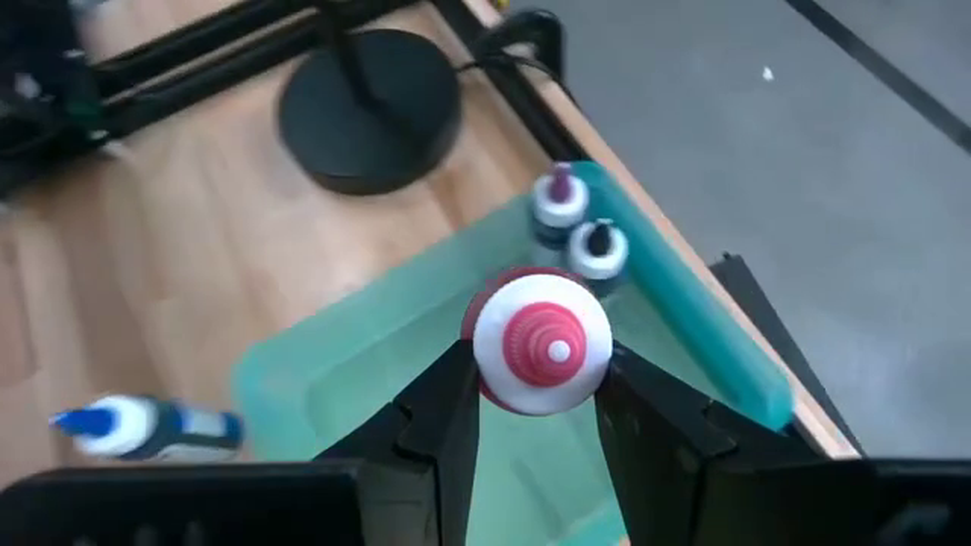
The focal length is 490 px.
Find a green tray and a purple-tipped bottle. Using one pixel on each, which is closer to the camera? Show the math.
Green tray: pixel (319, 376), depth ≈ 34.0 cm
Purple-tipped bottle: pixel (562, 194), depth ≈ 25.7 cm
Compare the depths: 25.7 < 34.0
Answer: purple-tipped bottle
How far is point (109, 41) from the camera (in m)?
0.484
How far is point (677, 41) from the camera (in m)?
1.540
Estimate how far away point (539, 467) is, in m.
0.307
